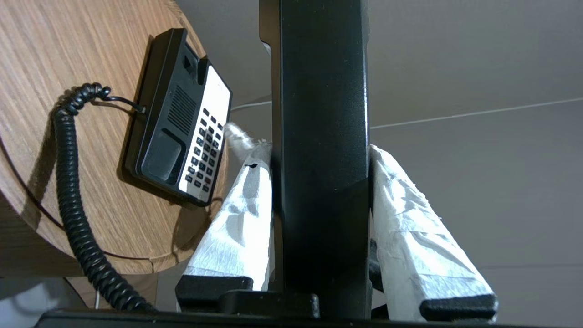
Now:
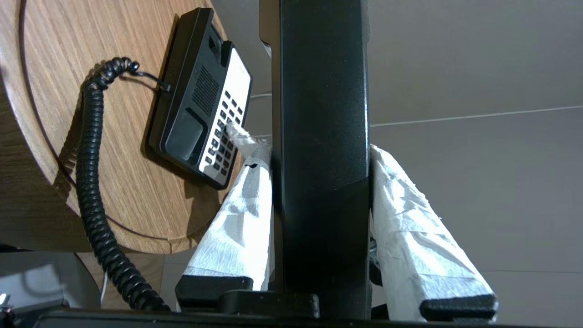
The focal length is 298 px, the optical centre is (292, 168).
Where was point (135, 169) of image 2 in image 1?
[112, 192]
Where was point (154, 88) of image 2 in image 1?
[129, 111]
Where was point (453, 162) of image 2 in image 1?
[441, 164]
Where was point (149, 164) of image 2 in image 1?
[126, 186]
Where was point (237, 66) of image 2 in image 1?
[214, 82]
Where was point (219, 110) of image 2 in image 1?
[197, 128]
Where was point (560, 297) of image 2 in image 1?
[553, 293]
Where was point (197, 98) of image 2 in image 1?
[174, 118]
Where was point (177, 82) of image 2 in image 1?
[152, 103]
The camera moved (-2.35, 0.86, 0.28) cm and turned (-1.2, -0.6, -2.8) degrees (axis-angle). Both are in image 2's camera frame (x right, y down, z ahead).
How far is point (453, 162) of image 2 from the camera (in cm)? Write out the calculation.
Match in image 1: (441, 164)
Lens distortion: small
Corrected for the turn = (441, 164) rotated by (1.2, 0.6, 2.8) degrees = (445, 165)
Disparity in x = 445 - 453 = -8 px, too small to triangulate
Depth ≈ 97.4 cm
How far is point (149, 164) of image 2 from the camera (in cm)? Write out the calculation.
Match in image 1: (126, 186)
Lens distortion: small
Corrected for the turn = (126, 186) rotated by (1.2, 0.6, 2.8) degrees = (130, 172)
Disparity in x = 130 - 149 = -19 px
Pixels from centre = 130 - 292 = -162 px
Depth = (focal length * move right - pixels from centre * move ahead) / disparity = (298 * (-2.35) - (-162) * 0.28) / (-19) = (-700.3 - (-45.36)) / (-19) = -654.94 / (-19) = 34.5 cm
